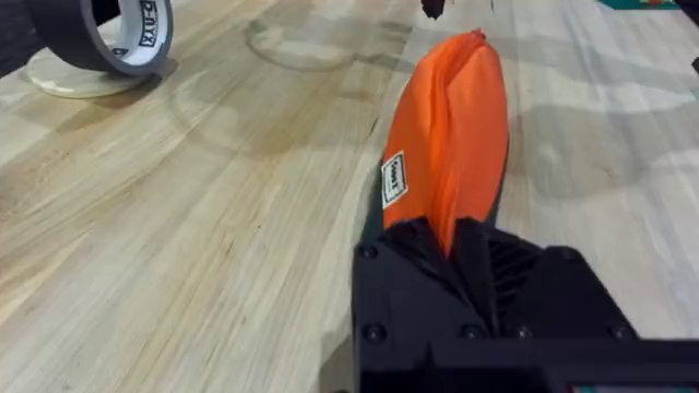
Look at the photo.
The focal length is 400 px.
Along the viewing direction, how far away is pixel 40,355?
190 millimeters or so.
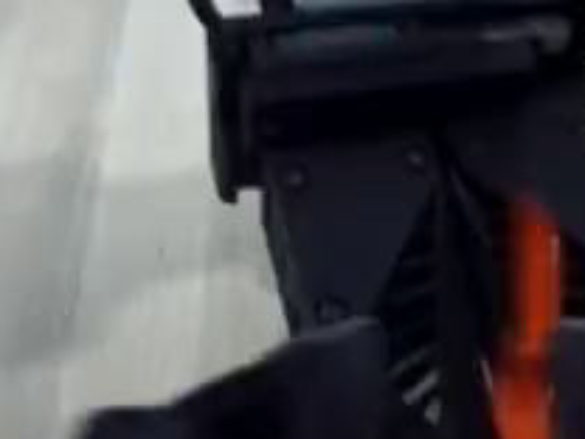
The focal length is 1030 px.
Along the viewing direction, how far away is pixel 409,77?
242 millimeters or so.
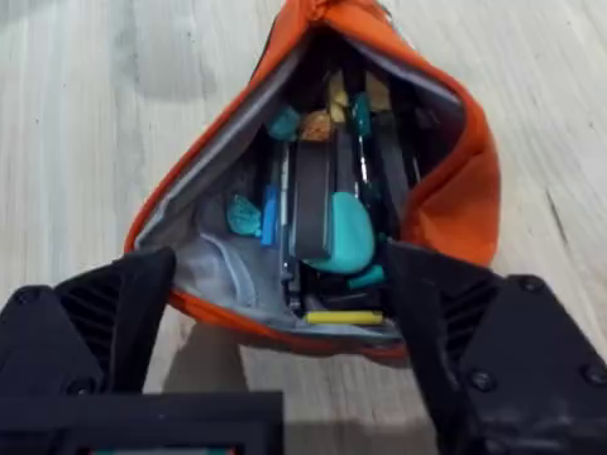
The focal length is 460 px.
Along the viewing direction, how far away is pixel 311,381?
243 millimeters or so.
